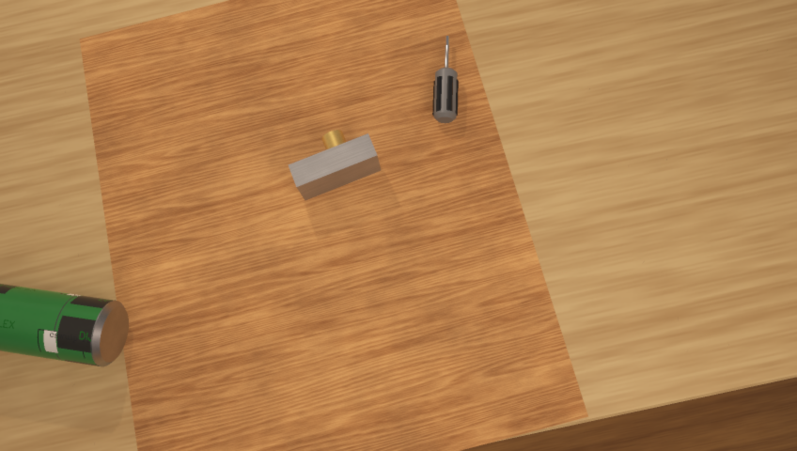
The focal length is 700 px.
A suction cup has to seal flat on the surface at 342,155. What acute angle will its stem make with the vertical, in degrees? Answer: 0 degrees
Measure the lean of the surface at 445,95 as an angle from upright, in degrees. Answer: 84 degrees
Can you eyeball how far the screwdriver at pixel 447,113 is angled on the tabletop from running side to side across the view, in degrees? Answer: 87 degrees
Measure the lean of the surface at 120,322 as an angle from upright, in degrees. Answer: 0 degrees
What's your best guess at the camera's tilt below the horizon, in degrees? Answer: 74 degrees
